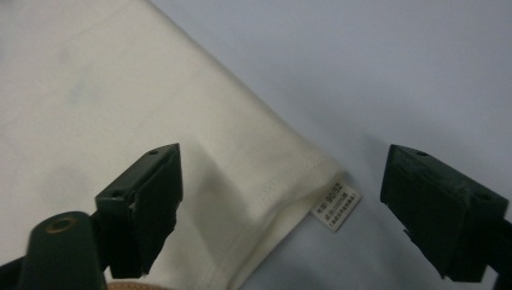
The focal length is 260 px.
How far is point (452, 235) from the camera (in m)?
0.06
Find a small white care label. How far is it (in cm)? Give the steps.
Pixel: (336, 208)
Opposite edges: (323, 222), (350, 187)
Apparent size = sqrt((350 - 323)^2 + (222 - 187)^2) = 44 px
Real size ≈ 1.9 cm
Depth = focal length * real size / apparent size = 260 * 1.9 / 44 = 11.2 cm
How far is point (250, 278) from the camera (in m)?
0.10
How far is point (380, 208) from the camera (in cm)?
10.8
